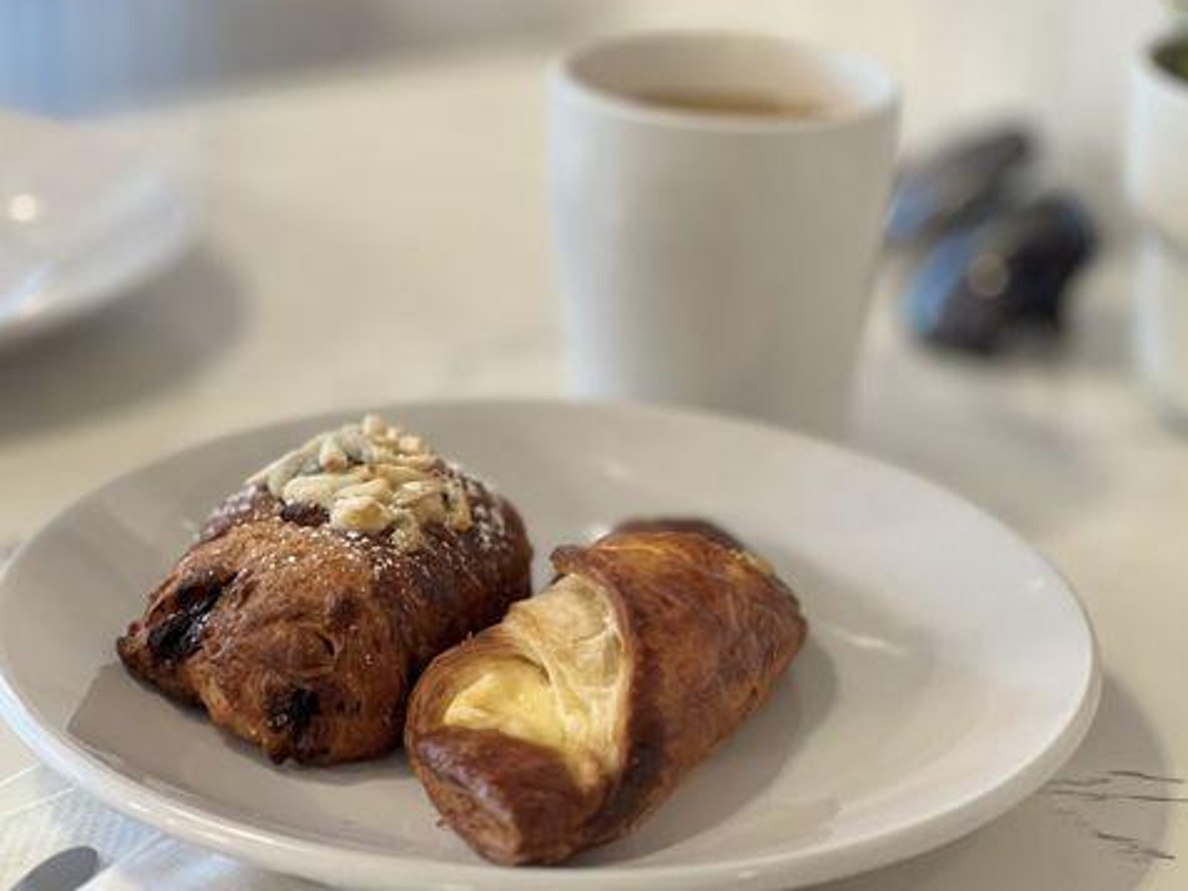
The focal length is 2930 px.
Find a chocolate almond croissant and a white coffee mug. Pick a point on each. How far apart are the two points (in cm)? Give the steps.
Chocolate almond croissant: pixel (333, 592), depth ≈ 56.4 cm
White coffee mug: pixel (720, 218), depth ≈ 71.0 cm
Difference across the image ≈ 11.2 cm
Depth difference = 71.0 - 56.4 = 14.6 cm
Distance = sqrt(difference across the image^2 + depth difference^2) = sqrt(11.2^2 + 14.6^2) = 18.4 cm
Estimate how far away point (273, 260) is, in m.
0.891
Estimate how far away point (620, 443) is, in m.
0.689
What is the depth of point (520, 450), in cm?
68.8
